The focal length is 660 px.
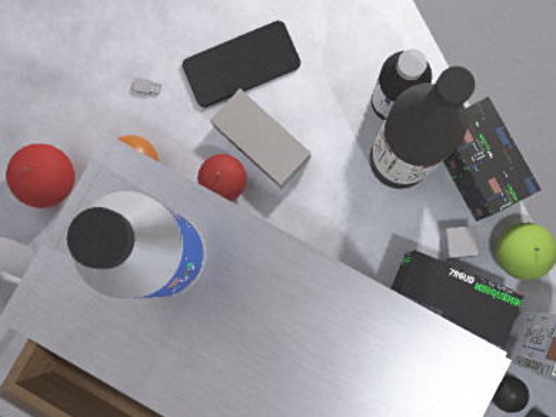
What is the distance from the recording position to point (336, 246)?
32.05 inches

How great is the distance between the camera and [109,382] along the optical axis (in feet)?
1.53

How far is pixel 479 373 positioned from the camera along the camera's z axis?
1.502ft

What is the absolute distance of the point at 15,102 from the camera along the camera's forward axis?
85.1cm

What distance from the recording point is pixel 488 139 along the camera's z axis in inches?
29.48

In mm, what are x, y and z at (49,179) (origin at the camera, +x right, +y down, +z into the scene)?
(-268, -34, 769)

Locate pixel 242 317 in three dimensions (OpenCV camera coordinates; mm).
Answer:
(-26, 78, 468)

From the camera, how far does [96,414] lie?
0.53 metres

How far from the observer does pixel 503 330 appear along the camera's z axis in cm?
72.0

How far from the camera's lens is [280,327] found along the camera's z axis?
0.47m

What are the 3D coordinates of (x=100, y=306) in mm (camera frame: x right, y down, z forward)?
(-128, 71, 473)

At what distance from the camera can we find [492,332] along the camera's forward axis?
72.0 cm
